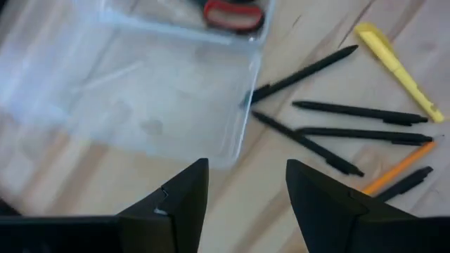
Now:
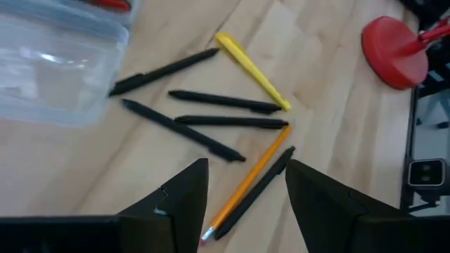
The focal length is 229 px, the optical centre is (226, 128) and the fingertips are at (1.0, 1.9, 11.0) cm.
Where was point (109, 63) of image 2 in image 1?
[241, 86]
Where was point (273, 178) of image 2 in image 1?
[393, 197]
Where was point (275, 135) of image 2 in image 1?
[409, 151]
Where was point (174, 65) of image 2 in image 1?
[301, 72]
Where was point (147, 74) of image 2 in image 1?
[273, 86]
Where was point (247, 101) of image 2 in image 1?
[381, 112]
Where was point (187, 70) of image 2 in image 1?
[316, 76]
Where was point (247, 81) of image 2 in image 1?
[389, 85]
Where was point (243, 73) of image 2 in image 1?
[386, 74]
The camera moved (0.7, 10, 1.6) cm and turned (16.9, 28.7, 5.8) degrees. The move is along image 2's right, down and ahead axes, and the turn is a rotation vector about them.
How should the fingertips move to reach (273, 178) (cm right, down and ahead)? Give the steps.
Same point in image 1: (393, 197)
Lens distortion: small
Without the rotation = (393, 197) rotated by (-16.9, -28.7, -5.8) degrees = (273, 246)
Disparity in y = 246 − 178 = 68 px
Pixels from centre = 246 − 128 = 118 px
Depth = (focal length × move down − pixels from centre × move ahead) / disparity = (229 × 10 − 118 × 1.6) / 68 = (2290 − 188.8) / 68 = 2101.2 / 68 = 30.9 cm
Right of the camera = (x − centre x) × depth / focal length = (273 − 226) × 30.9 / 229 = 6.3 cm
Down from the camera = (y − centre y) × depth / focal length = (178 − 128) × 30.9 / 229 = 6.7 cm
From the fingertips = (right, down, depth) − fingertips = (6.3, 6.7, 30.9) − (1.0, 1.9, 11.0) = (5.3, 4.8, 19.9) cm
If I closed now, would that point be between the fingertips? no
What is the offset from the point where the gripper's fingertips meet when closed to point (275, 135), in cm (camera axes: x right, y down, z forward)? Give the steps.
Same point in image 1: (409, 151)
Lens distortion: small
Without the rotation = (409, 151) rotated by (-16.9, -28.7, -5.8) degrees = (275, 200)
Disparity in y = 200 − 135 = 65 px
Pixels from centre = 200 − 128 = 72 px
Depth = (focal length × move down − pixels from centre × move ahead) / disparity = (229 × 10 − 72 × 1.6) / 65 = (2290 − 115.2) / 65 = 2174.8 / 65 = 33.5 cm
Right of the camera = (x − centre x) × depth / focal length = (275 − 226) × 33.5 / 229 = 7.2 cm
Down from the camera = (y − centre y) × depth / focal length = (135 − 128) × 33.5 / 229 = 1.0 cm
From the fingertips = (right, down, depth) − fingertips = (7.2, 1.0, 33.5) − (1.0, 1.9, 11.0) = (6.2, -0.9, 22.5) cm
If I closed now, would that point be between the fingertips? no
